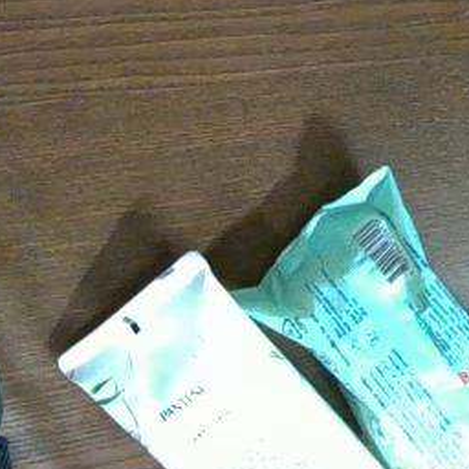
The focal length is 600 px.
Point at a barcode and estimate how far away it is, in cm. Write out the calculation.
Location: (376, 240)
Opposite edges: (363, 224), (403, 274)
Apparent size = √((403 - 363)² + (274 - 224)²) = 64 px
Real size ≈ 2.3 cm
Distance = focal length × real size / apparent size = 600 × 2.3 / 64 = 21.6 cm
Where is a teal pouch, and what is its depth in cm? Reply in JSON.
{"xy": [350, 295], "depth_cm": 21.5}
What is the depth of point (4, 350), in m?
0.232
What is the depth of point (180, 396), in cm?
21.7
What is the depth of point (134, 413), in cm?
22.2
